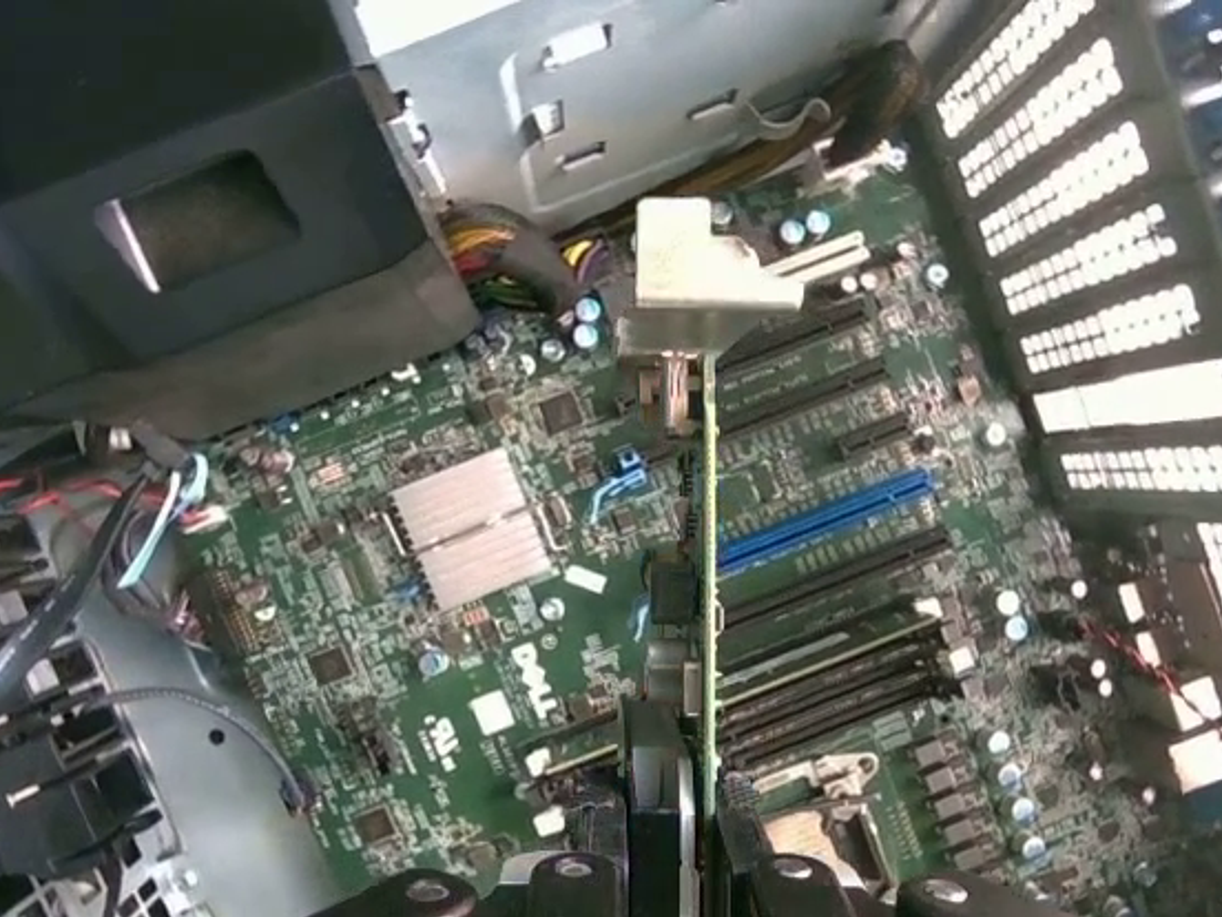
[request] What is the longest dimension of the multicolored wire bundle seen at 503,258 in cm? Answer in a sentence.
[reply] It's 3.6 centimeters long.
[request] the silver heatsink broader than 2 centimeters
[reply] Yes.
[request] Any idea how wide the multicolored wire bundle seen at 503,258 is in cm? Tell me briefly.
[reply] 2.4 centimeters
